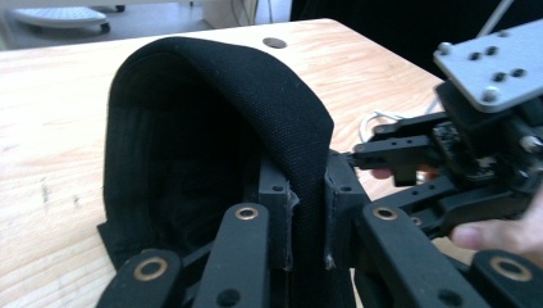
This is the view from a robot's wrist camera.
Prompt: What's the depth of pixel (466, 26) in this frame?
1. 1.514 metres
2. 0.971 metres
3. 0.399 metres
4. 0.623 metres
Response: 2

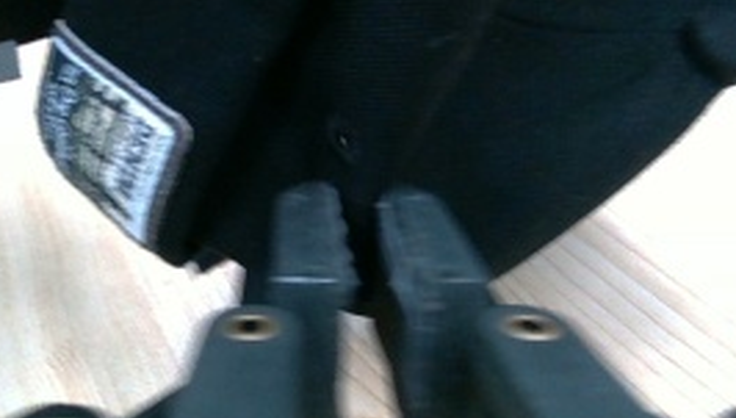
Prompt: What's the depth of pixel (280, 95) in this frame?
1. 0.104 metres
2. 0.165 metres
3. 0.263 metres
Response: 1

